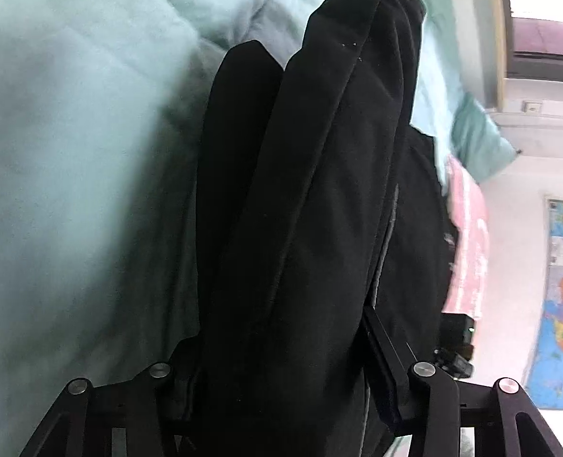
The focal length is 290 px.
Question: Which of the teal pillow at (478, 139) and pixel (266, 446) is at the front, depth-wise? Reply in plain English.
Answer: Looking at the teal pillow at (478, 139) and pixel (266, 446), what sits nearer the lens is pixel (266, 446).

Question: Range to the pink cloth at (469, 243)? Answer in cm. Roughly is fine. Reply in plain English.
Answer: Along the camera's viewing axis, the pink cloth at (469, 243) is 77 cm out.

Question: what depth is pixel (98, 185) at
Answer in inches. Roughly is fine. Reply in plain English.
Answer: Along the camera's viewing axis, pixel (98, 185) is 3 in out.

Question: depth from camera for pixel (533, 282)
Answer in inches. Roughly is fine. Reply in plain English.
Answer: In camera coordinates, pixel (533, 282) has a depth of 33 in.

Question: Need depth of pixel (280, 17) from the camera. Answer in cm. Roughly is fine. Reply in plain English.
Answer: In camera coordinates, pixel (280, 17) has a depth of 16 cm.

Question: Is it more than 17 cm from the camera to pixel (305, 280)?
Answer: no

